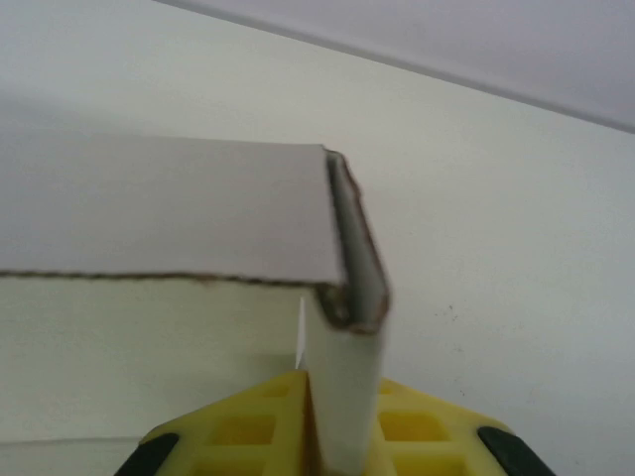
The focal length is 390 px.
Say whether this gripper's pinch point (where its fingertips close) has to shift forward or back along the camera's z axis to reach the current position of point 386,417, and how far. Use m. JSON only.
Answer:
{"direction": "back", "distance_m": 0.023}

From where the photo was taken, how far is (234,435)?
7.3 centimetres

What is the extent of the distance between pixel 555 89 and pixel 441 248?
266mm

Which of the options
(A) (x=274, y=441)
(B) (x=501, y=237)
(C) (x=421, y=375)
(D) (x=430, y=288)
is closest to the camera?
(A) (x=274, y=441)

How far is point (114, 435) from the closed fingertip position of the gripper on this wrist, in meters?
0.10

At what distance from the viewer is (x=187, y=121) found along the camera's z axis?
312 mm

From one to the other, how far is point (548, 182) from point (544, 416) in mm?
214

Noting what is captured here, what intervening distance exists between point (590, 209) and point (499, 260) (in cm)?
12.8

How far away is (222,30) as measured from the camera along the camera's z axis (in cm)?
38.0

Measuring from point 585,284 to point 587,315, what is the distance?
2.9 cm

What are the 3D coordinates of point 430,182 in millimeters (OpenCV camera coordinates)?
(95, -47, 332)

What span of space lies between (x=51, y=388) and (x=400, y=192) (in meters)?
0.26

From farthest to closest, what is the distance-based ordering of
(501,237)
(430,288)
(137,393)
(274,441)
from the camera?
(501,237), (430,288), (137,393), (274,441)

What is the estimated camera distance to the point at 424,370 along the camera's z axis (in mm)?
248

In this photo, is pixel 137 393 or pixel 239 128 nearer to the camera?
pixel 137 393

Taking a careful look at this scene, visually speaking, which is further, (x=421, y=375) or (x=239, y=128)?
(x=239, y=128)

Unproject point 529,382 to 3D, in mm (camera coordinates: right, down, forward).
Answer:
(141, 97, 258)

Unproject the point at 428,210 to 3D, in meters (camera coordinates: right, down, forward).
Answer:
(0.088, -0.022, 0.316)

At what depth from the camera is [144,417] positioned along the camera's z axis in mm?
146

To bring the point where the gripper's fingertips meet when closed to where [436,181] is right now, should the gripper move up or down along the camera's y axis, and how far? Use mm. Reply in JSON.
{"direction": "up", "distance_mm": 84}

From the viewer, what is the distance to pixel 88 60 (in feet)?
1.06

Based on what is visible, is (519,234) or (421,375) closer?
(421,375)

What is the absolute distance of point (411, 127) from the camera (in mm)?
363

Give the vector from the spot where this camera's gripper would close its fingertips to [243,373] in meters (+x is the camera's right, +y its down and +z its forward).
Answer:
(-0.031, 0.018, 0.059)

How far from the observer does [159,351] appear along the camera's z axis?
0.15 meters

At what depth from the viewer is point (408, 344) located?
0.26m

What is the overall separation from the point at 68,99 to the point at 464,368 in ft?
1.16
